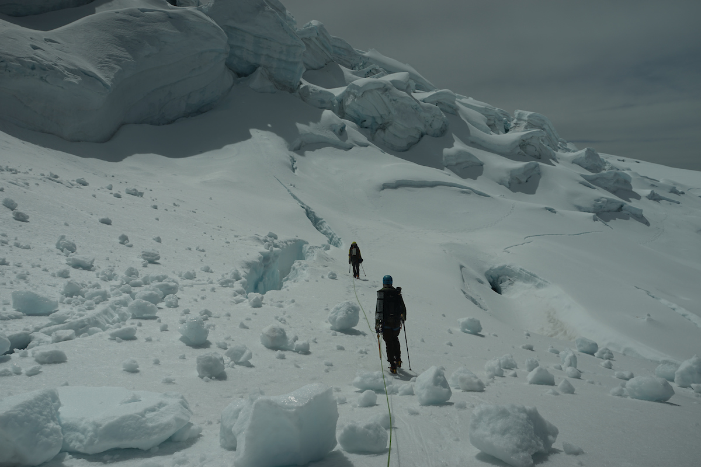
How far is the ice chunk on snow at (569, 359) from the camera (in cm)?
634.0
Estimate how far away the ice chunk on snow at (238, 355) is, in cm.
478.1
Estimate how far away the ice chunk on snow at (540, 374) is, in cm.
502.3
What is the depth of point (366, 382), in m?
4.363
